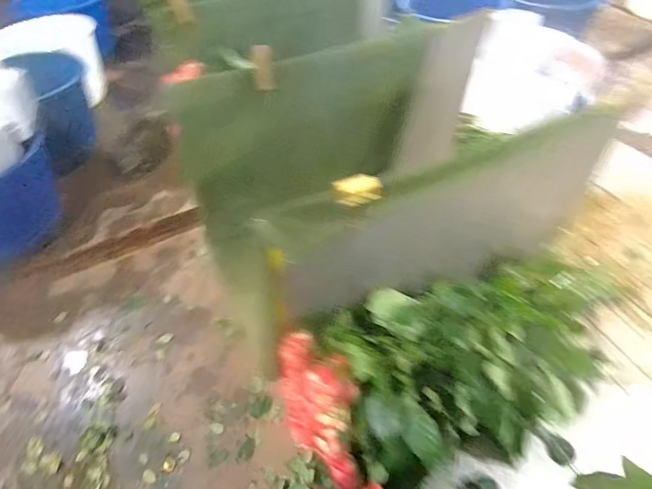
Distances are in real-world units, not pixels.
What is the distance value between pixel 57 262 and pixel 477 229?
191.3 cm

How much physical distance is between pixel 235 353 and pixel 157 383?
0.935ft

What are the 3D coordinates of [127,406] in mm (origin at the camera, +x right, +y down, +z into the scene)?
(-671, 543, 1431)

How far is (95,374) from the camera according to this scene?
1526 millimetres

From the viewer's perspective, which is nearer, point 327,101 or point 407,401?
point 407,401

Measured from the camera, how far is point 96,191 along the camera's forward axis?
6.926 feet

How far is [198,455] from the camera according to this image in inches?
53.01

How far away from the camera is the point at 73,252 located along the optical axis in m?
1.934

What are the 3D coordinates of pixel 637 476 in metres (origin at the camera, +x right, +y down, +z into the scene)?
(0.308, 0.227, 0.432)

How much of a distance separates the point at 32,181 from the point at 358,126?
1.667 metres

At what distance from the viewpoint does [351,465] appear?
548 millimetres

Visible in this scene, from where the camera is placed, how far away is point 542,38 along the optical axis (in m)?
1.787

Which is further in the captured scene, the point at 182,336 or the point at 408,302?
the point at 182,336

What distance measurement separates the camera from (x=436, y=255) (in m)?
0.682

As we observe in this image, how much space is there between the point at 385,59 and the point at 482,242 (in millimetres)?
336

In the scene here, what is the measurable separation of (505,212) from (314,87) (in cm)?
36.0

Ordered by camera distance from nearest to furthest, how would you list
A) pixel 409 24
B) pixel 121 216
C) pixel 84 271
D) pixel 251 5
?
pixel 409 24, pixel 251 5, pixel 84 271, pixel 121 216

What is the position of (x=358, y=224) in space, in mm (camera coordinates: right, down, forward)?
(33, -23, 437)

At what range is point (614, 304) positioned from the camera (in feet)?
2.459

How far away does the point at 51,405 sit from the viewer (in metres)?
1.469

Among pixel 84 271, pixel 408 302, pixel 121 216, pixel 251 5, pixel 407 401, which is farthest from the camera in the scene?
pixel 121 216

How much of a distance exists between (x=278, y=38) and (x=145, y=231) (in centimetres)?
144.5

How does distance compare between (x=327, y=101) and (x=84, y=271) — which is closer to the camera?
(x=327, y=101)
